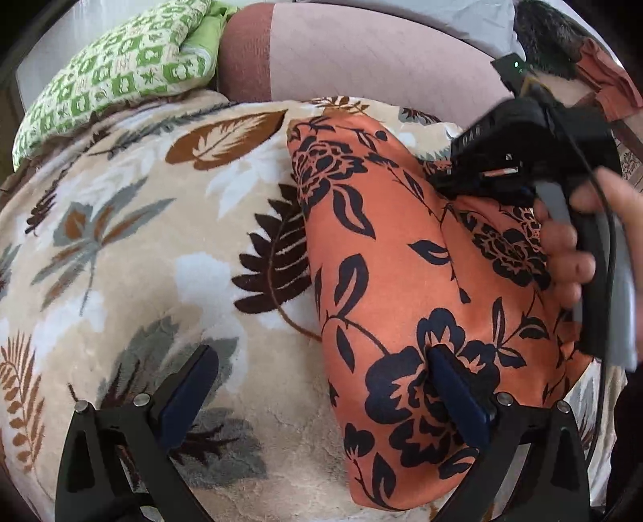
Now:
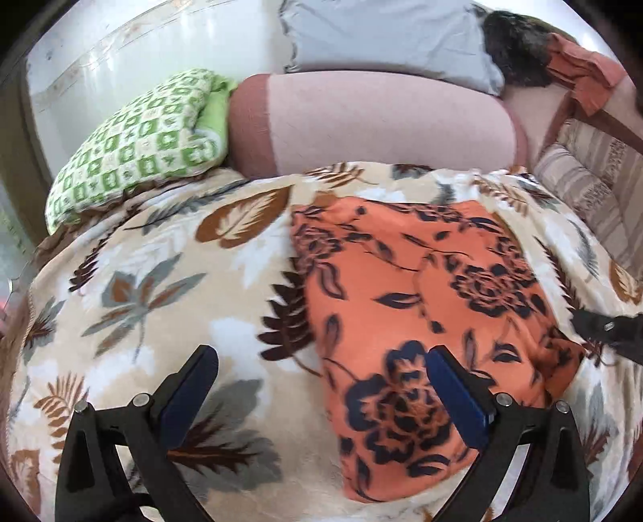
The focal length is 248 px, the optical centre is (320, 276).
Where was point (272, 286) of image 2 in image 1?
[255, 216]
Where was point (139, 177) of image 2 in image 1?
[112, 97]
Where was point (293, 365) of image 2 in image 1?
[278, 321]
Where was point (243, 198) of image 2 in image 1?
[227, 119]
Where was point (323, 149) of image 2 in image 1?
[325, 80]
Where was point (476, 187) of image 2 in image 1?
hidden
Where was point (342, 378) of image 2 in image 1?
[363, 348]
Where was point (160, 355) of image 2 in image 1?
[111, 304]
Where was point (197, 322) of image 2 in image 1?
[157, 260]
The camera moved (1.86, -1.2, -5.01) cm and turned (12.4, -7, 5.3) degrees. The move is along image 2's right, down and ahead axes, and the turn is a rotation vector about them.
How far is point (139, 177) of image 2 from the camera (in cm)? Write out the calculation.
Same point in image 1: (112, 97)
Lens distortion: too large to triangulate
Estimated depth ≈ 32.4 cm
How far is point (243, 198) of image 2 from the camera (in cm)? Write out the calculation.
Same point in image 1: (227, 119)
Lens distortion: too large to triangulate
Estimated depth ≈ 37.1 cm
